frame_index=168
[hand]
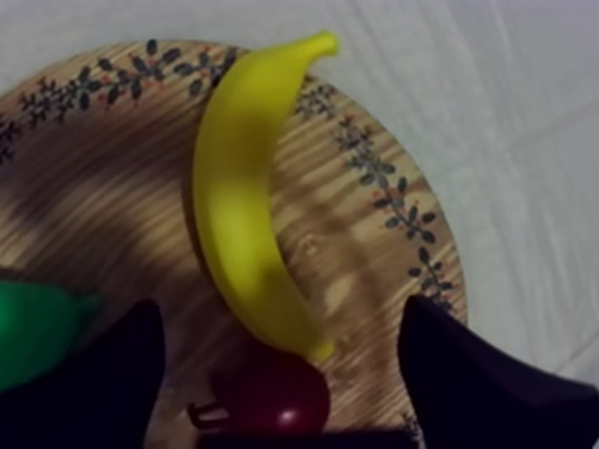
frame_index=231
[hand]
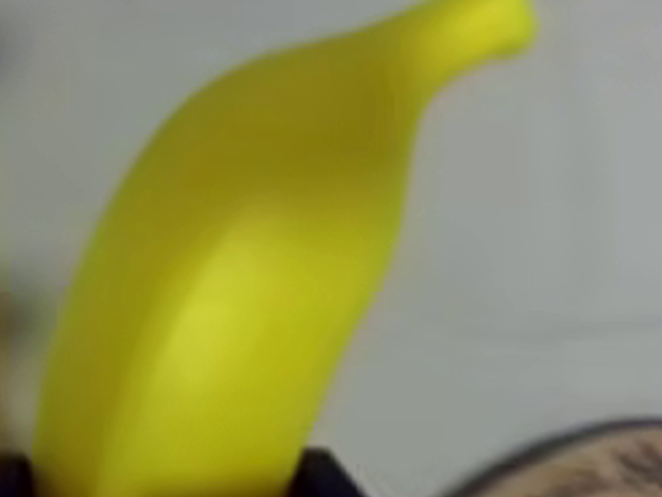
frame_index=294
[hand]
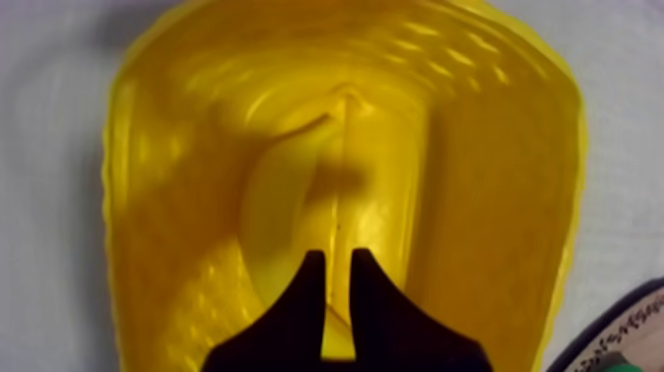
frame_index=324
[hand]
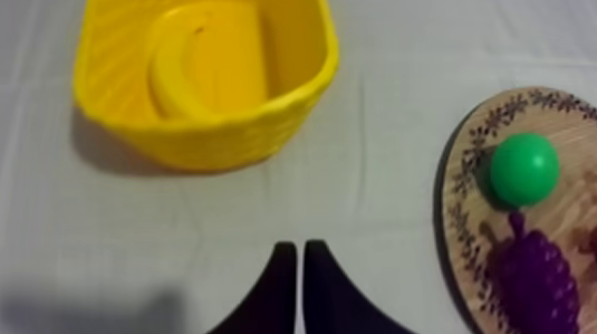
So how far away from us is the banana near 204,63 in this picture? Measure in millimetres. The depth is 413 mm.
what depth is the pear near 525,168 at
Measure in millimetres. It's 341 mm away.
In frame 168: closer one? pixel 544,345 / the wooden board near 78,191 The nearer one is the wooden board near 78,191.
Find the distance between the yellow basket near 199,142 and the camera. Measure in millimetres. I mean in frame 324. The depth is 288 mm.
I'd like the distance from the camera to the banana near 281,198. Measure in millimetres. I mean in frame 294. I'd estimate 220 mm.
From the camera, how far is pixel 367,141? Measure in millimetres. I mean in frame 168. I'd say 240 mm.
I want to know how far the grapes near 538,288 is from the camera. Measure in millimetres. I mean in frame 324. It's roughly 302 mm from the lens.
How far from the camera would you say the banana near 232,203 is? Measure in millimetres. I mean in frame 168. Looks like 186 mm.
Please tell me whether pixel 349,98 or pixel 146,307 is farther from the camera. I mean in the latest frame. I'd go with pixel 349,98.
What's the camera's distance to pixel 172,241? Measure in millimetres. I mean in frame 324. It's roughly 346 mm from the lens.
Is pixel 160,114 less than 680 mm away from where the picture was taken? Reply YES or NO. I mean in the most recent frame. YES.
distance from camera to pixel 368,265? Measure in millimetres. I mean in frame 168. 247 mm.
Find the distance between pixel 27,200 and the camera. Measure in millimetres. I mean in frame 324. Depth: 345 mm.
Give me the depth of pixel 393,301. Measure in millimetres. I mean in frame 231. That's 407 mm.
